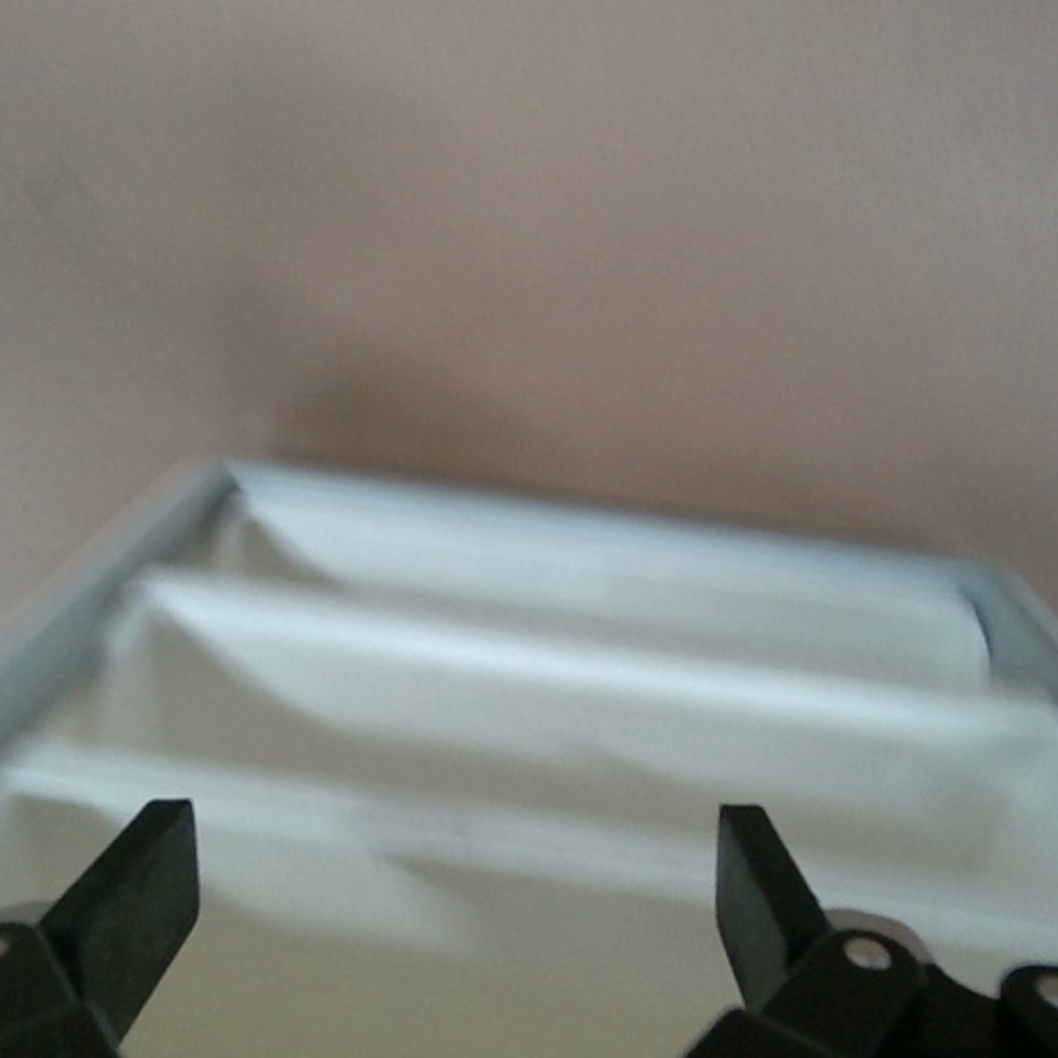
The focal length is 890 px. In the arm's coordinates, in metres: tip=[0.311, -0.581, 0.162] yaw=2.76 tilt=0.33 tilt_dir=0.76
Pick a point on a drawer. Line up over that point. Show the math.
Drawer: pixel (460, 947)
Spot straight below the gripper: (513, 642)
Gap right in the picture ≈ -0.003 m
Gap up in the picture ≈ -0.033 m
Picture right, in the arm's axes = (cos(yaw), sin(yaw)) = (cos(2.76), sin(2.76)) = (-0.928, 0.372)
Picture up, in the arm's axes = (-sin(yaw), cos(yaw)) = (-0.372, -0.928)
Move = gap right * picture right + gap up * picture up = -0.003 * (-0.928, 0.372) + (-0.033) * (-0.372, -0.928) = (0.015, 0.030) m
Goal = tip + move = (0.311, -0.581) + (0.015, 0.030) = (0.326, -0.551) m
Length of the move = sqrt(0.015^2 + 0.030^2) = 0.034 m
Lined up before the move (within 0.02 m)? 0.034 >= 0.02, so no
